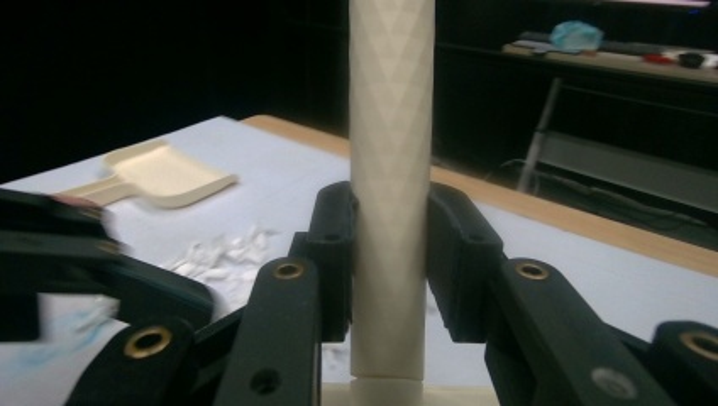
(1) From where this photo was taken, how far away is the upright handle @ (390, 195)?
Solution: I'd say 91 mm.
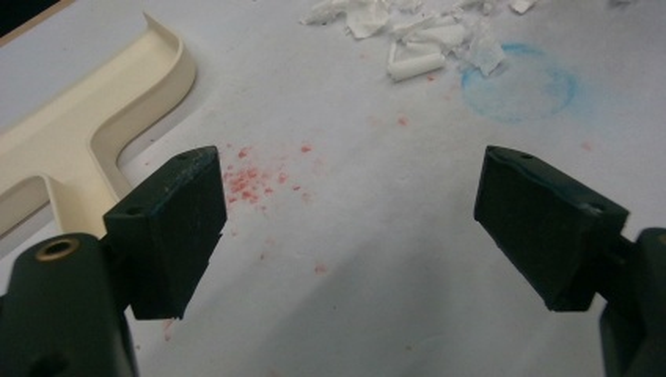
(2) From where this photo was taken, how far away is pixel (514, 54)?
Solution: I'd say 159 mm.
